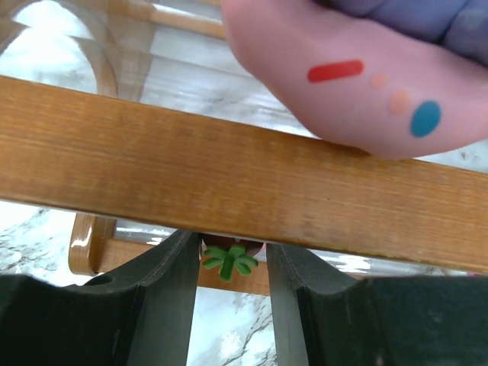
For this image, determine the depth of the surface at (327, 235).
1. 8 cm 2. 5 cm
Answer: 2
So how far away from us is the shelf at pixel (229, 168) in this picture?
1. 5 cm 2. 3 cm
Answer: 1
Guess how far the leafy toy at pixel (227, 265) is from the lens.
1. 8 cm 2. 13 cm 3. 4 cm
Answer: 2
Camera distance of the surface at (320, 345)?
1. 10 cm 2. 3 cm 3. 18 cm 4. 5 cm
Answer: 4
